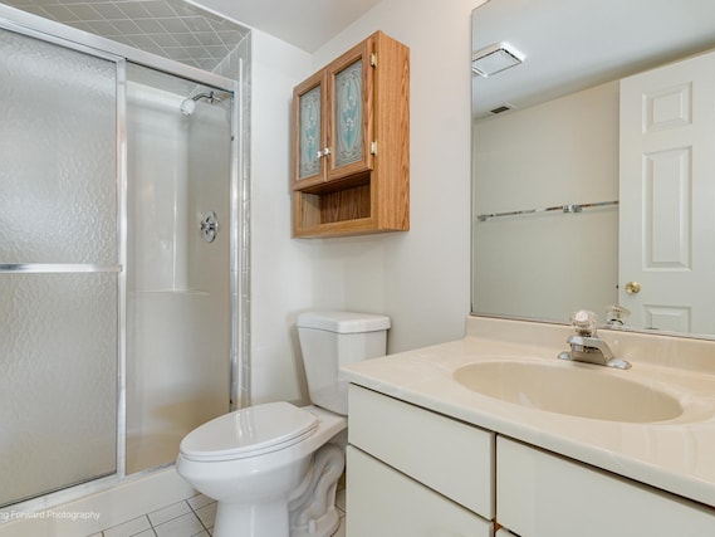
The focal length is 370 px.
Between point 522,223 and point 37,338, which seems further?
point 37,338

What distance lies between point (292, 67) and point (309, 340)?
1.40 metres

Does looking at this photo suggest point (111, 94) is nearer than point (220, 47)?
Yes

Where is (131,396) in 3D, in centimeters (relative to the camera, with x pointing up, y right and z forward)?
(-74, -130, 214)

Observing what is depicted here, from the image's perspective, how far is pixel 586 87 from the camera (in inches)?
40.7

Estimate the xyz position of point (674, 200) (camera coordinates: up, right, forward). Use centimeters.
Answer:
(16, 74, 86)

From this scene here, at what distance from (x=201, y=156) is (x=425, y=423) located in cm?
214

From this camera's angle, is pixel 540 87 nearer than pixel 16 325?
Yes

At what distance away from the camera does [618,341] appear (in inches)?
36.4

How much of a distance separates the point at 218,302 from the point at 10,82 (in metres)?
1.26

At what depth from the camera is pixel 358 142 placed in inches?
55.7

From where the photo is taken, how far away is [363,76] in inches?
54.7

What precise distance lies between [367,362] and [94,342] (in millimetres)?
1406

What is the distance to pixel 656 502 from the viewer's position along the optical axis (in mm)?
432

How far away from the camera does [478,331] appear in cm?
121

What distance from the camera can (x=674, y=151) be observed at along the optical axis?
0.86m

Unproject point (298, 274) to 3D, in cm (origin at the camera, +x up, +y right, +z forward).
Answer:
(-3, -31, 192)

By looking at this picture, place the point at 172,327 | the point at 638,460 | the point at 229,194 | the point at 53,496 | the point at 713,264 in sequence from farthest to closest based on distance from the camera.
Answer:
1. the point at 172,327
2. the point at 229,194
3. the point at 53,496
4. the point at 713,264
5. the point at 638,460

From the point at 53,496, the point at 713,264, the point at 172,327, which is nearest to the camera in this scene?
the point at 713,264

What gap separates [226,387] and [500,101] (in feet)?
5.76

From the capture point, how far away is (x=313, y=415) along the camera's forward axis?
1339 mm

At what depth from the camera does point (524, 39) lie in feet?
3.81

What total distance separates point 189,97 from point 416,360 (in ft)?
6.99
